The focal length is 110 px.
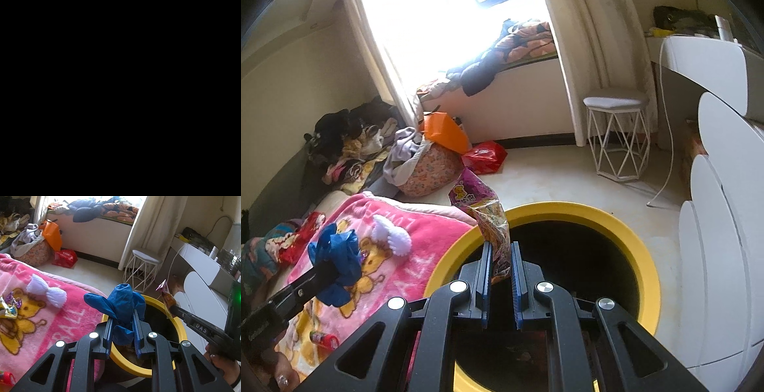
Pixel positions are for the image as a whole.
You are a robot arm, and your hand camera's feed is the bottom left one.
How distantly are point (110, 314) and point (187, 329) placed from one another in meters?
0.667

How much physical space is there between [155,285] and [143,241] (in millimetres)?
651

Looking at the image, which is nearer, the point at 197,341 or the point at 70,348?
the point at 70,348

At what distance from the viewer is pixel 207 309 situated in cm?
45.4

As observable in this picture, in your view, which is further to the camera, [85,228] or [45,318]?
[85,228]

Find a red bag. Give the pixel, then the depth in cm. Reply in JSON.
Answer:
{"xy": [65, 258], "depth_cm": 125.2}

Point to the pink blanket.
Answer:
[23, 317]

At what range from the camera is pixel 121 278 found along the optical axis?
56.12 inches

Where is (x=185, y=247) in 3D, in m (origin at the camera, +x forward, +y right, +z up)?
(0.814, 0.598, 0.415)

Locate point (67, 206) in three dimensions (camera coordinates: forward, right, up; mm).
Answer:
(1117, -818, 1312)

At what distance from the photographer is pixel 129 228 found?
1.199m

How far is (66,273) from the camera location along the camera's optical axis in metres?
1.206

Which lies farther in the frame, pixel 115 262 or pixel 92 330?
pixel 115 262

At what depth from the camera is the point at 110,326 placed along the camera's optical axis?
0.095 meters

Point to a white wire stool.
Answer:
(142, 271)

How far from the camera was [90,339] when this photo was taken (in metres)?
0.075

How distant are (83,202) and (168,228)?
1.186 meters

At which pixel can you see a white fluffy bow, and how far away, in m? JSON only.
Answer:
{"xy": [47, 292], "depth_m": 0.271}

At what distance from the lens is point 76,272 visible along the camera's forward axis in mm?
1272

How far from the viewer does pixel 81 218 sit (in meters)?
1.118

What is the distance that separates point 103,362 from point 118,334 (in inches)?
7.63

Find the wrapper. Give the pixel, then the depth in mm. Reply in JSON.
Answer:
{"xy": [166, 296], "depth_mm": 221}

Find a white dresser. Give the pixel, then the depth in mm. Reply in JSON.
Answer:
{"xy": [210, 282], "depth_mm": 467}
